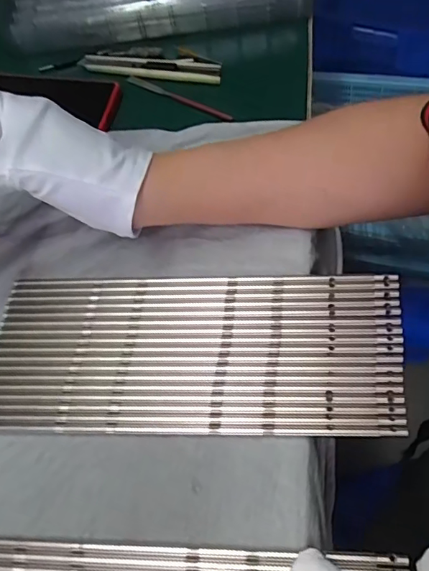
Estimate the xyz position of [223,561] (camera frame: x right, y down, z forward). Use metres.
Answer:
(0.005, 0.140, 0.260)

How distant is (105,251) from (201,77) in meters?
0.177

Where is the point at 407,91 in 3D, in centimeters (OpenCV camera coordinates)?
(30.3, -30.4, 76.6)

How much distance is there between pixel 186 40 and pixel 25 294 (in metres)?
0.264

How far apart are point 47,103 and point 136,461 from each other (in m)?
0.210

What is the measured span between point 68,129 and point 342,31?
3.223 feet

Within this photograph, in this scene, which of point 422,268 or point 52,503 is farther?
point 422,268

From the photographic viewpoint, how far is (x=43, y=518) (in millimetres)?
283

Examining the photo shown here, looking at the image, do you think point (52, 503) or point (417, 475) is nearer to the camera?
point (52, 503)

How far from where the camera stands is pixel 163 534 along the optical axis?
27.3 centimetres

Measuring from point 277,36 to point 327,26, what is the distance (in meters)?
0.726

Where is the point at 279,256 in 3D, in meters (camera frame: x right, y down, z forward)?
(0.044, -0.019, 0.337)

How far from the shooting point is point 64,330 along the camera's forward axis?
12.95 inches

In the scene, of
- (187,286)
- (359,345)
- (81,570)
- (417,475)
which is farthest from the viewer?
(417,475)

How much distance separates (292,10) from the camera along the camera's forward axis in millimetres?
430

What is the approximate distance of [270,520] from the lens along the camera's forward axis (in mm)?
270

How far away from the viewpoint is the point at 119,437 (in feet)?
0.970

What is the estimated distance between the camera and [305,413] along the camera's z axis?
0.287m

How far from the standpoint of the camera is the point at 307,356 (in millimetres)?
303

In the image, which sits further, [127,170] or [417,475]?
[417,475]

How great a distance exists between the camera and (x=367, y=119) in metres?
0.315

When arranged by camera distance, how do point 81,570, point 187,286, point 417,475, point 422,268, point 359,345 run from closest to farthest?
1. point 81,570
2. point 359,345
3. point 187,286
4. point 417,475
5. point 422,268

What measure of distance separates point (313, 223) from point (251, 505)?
0.179 m
